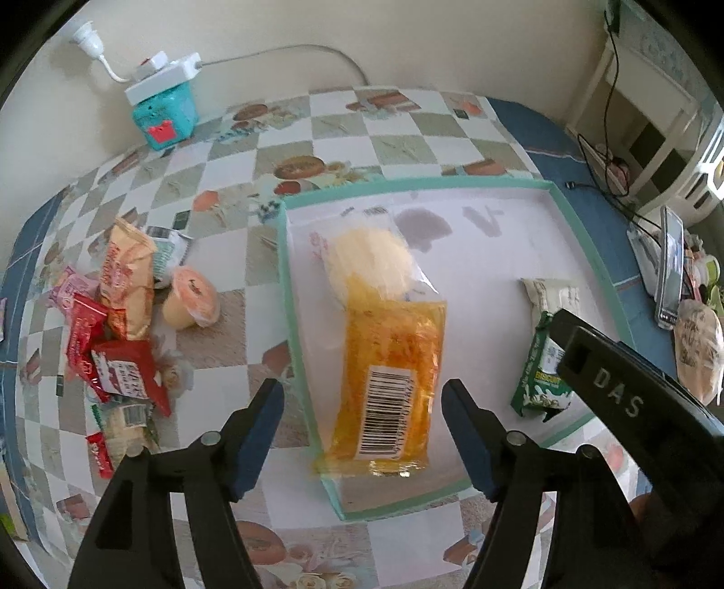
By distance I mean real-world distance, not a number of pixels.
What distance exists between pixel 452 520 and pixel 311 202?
0.27m

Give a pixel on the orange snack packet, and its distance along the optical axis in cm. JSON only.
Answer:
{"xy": [389, 381], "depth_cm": 13.0}

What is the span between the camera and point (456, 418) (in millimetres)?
93

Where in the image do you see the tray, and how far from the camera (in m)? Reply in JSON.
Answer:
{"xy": [286, 281], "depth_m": 0.182}

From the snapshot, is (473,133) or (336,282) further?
(473,133)

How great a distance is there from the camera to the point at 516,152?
0.948ft

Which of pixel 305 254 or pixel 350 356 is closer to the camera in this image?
pixel 350 356

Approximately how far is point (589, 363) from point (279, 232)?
0.637 feet

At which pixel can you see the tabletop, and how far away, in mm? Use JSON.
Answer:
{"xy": [217, 345], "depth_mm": 190}

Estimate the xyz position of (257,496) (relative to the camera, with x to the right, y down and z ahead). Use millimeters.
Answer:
(-71, 128, 152)

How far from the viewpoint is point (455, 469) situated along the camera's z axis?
0.16 meters

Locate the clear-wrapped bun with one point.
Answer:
(369,267)

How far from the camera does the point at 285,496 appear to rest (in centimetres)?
15.4

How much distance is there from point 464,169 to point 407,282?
0.617 ft

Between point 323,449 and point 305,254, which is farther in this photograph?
point 305,254

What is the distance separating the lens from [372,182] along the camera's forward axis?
0.21 metres

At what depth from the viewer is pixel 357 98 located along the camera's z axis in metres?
0.31

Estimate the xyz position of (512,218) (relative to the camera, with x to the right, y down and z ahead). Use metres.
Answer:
(0.154, -0.095, 0.242)

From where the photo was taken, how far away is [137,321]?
16.7 centimetres

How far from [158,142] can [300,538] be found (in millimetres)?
494

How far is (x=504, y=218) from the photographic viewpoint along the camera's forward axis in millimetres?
242
